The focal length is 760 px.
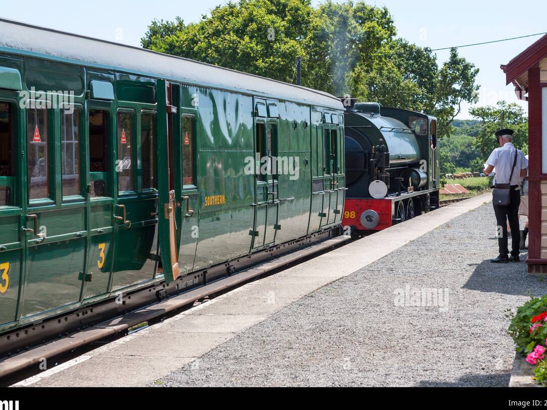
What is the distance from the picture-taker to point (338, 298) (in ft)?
33.5

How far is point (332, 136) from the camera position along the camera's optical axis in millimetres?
16789

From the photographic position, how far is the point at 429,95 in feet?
213

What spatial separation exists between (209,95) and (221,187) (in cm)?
132

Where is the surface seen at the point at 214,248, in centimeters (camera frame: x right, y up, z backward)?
(-83, -60, -1068)

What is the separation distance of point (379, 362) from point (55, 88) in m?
3.89

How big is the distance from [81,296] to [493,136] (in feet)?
231

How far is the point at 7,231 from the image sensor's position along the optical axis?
6.37 meters

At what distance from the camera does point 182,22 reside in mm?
70537

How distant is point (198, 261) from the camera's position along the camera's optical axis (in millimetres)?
10210

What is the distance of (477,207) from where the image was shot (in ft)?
93.4

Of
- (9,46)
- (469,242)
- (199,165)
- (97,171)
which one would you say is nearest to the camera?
(9,46)

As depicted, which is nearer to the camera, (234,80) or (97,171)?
(97,171)

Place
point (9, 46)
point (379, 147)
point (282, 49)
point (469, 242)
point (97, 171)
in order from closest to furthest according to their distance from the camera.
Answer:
point (9, 46) → point (97, 171) → point (469, 242) → point (379, 147) → point (282, 49)

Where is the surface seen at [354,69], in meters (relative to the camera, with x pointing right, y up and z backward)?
(5.05, 8.46, -47.45)

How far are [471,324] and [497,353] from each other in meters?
1.34

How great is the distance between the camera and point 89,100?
7660 mm

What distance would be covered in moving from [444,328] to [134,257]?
3.53m

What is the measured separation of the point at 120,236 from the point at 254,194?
13.4 ft

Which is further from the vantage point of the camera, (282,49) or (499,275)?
(282,49)

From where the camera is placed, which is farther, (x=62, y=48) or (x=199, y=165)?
(x=199, y=165)

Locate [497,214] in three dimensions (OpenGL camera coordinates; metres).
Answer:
(3.74, -0.15, -12.80)

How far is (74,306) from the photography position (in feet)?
24.8
